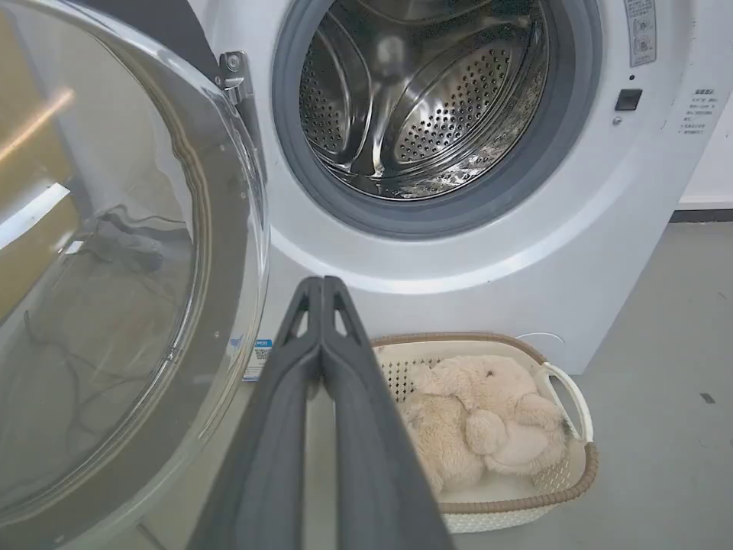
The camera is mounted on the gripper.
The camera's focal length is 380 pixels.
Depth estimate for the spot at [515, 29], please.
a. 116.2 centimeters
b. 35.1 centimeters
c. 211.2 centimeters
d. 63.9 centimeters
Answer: d
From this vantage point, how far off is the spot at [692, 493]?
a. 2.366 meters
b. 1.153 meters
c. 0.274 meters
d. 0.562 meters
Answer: d
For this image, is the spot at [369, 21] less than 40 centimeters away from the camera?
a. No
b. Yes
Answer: a
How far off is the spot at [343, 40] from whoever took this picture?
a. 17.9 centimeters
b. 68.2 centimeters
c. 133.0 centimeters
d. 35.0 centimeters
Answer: b
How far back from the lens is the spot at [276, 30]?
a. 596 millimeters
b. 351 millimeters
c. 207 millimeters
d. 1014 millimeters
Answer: b
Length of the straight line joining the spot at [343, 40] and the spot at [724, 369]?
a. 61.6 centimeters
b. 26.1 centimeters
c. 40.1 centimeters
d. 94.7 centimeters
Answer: d
